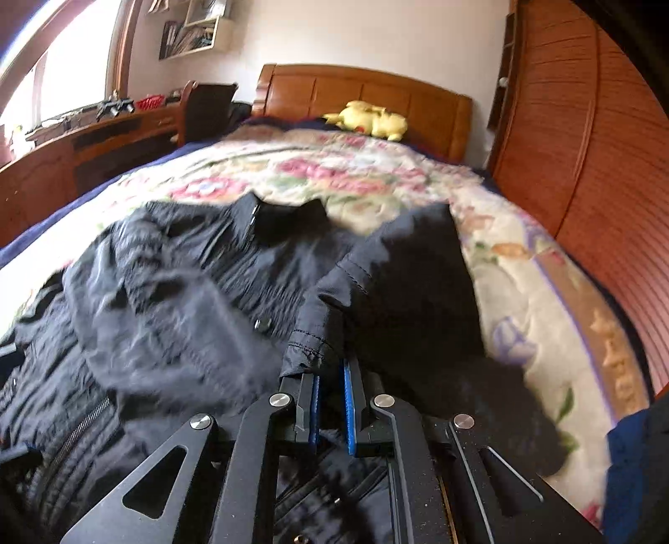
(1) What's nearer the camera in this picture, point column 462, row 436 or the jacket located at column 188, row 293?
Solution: Point column 462, row 436
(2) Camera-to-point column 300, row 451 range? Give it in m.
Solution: 0.066 m
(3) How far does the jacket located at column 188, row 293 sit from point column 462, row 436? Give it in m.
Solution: 0.252 m
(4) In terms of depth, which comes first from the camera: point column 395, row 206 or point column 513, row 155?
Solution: Point column 395, row 206
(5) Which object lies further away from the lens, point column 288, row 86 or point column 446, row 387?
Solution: Point column 288, row 86
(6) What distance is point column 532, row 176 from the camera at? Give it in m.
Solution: 0.799 m
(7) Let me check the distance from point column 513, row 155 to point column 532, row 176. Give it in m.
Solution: 0.283 m
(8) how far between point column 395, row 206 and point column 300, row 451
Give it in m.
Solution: 0.564 m
